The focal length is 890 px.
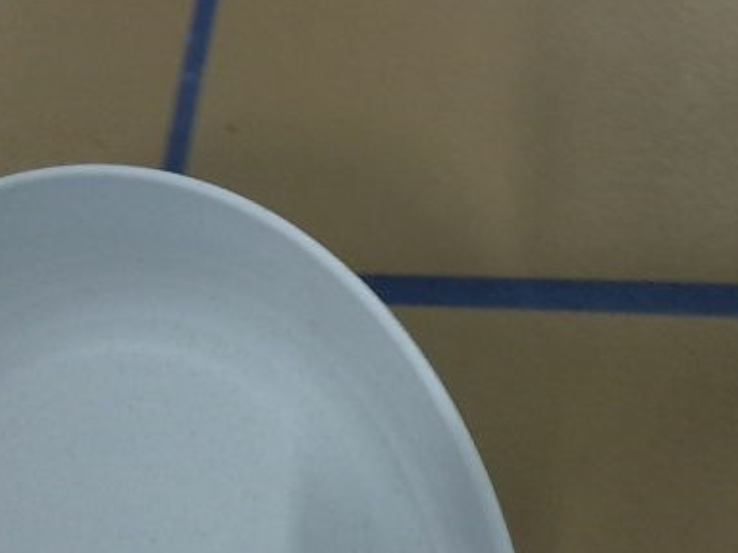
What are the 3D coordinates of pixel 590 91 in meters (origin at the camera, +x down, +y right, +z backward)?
(-0.061, 0.073, -0.287)

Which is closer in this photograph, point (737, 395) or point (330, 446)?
point (330, 446)

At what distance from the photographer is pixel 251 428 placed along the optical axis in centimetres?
22.1

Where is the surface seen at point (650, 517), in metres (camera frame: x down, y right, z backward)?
(0.068, 0.079, -0.247)

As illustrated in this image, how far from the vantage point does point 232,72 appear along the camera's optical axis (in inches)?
13.39

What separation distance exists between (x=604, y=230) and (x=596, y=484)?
0.254ft

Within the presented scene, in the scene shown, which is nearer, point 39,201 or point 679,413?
point 39,201

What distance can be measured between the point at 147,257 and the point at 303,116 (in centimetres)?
12.0

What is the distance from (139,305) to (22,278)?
0.029m

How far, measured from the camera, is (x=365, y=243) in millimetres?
301

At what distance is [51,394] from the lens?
23.2 cm

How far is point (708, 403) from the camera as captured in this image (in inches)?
9.84

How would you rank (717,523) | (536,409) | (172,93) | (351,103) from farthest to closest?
(172,93) → (351,103) → (536,409) → (717,523)

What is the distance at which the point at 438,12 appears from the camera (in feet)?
1.036

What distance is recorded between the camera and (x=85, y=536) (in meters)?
0.225

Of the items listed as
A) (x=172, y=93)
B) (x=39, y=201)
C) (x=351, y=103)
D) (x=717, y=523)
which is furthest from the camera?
(x=172, y=93)

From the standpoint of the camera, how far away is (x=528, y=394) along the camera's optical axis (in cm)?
26.8

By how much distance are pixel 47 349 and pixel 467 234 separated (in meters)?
0.130

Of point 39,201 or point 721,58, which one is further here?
point 721,58

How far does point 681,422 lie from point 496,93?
0.408ft

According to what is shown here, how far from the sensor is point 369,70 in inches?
12.57

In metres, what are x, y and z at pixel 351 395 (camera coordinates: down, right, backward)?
(0.028, -0.004, -0.215)

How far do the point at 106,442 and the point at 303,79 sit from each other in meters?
0.156
